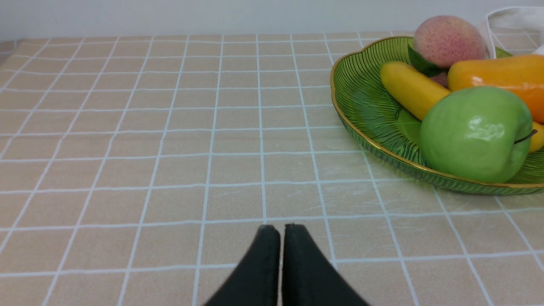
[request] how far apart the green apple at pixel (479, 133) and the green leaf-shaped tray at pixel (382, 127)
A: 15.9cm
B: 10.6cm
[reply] B
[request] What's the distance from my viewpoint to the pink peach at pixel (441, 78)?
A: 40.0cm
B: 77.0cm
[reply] A
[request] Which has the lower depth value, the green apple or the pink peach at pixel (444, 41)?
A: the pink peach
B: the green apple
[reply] B
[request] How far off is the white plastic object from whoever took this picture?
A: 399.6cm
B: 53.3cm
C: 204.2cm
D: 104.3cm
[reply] B
